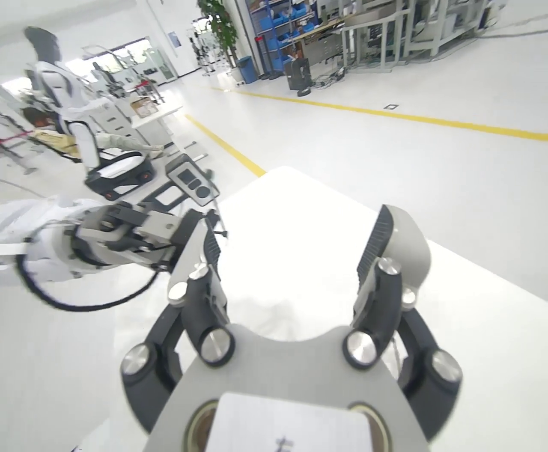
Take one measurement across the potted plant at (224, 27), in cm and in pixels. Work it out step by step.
Real size ≈ 47.6 cm
Edge pixels: (214, 33), (233, 24)
Apparent size = √((233 − 214)² + (33 − 24)²) = 21 px
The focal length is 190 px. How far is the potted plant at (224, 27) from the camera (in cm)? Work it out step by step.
Distance from the camera = focal length × real size ÷ apparent size = 190 × 47.6 ÷ 21 = 430.7 cm
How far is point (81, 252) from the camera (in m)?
0.194
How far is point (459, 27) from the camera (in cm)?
275.7
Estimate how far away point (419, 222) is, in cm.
114.2
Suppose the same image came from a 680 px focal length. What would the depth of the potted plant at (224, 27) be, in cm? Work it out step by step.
Distance from the camera = focal length × real size ÷ apparent size = 680 × 47.6 ÷ 21 = 1541.3 cm
